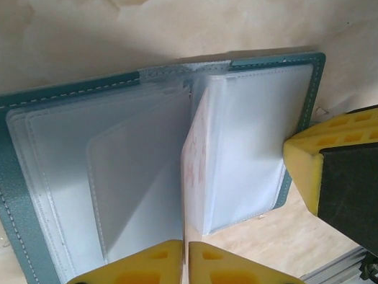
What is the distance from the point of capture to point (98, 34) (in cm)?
9.9

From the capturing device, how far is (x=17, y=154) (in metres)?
0.10

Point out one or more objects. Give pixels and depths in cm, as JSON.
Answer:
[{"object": "white credit card", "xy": [190, 171], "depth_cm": 13.7}]

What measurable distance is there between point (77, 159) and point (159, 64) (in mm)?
49

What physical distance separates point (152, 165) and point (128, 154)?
0.01m

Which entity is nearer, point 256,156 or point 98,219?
point 98,219

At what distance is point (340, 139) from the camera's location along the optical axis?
5.15 inches

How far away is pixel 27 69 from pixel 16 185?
0.04 metres

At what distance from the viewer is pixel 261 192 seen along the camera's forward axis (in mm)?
175

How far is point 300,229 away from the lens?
23.7 cm

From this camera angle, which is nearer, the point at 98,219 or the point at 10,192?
the point at 10,192

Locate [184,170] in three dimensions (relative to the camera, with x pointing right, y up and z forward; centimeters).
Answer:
(-0.2, -1.4, 13.5)

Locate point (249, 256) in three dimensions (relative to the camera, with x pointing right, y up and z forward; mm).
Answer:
(48, -91, 221)

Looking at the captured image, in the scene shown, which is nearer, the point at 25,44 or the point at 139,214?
the point at 25,44

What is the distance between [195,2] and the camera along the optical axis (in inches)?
4.29

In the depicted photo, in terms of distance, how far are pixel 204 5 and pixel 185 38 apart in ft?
0.05

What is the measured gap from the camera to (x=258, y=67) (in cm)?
13.1

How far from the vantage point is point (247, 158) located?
15.3 cm
